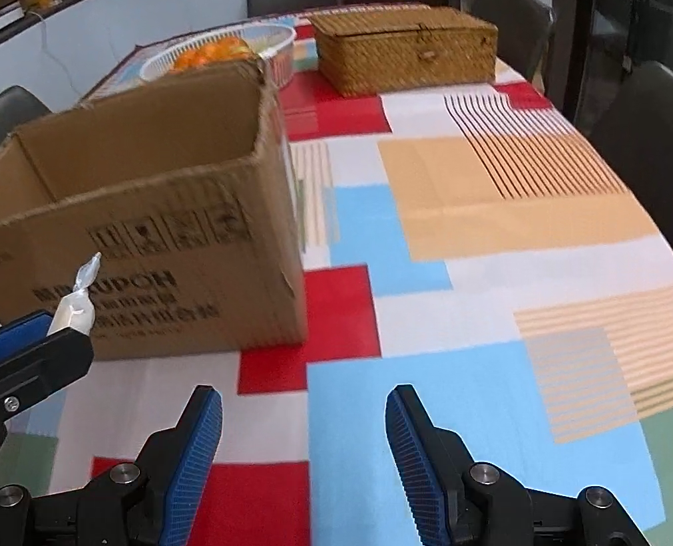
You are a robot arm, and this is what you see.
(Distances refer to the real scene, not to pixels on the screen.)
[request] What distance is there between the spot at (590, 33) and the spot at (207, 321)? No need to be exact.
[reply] About 199 centimeters.
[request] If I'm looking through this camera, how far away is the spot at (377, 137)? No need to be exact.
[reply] About 45 centimeters.
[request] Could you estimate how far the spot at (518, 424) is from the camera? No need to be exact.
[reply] About 22 centimeters.
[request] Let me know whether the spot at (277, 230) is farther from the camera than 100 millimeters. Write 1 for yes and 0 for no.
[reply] 1
